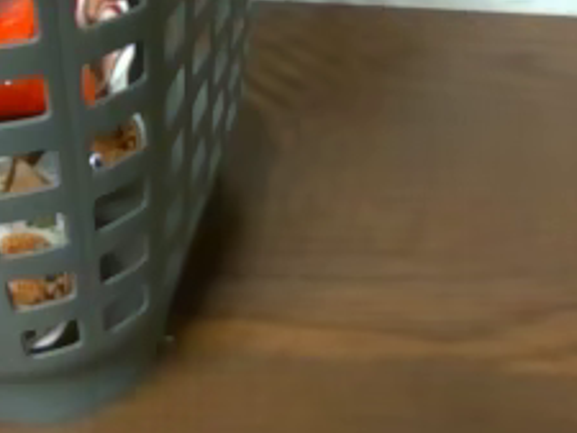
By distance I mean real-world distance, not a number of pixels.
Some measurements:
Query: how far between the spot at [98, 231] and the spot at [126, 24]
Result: The distance is about 6.5 centimetres.
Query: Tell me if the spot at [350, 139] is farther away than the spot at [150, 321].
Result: Yes
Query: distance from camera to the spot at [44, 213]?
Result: The camera is 23.6 centimetres from the spot at [44, 213].
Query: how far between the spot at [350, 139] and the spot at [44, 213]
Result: Around 25.5 centimetres.
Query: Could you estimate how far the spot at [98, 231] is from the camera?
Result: It's roughly 25.2 centimetres from the lens.
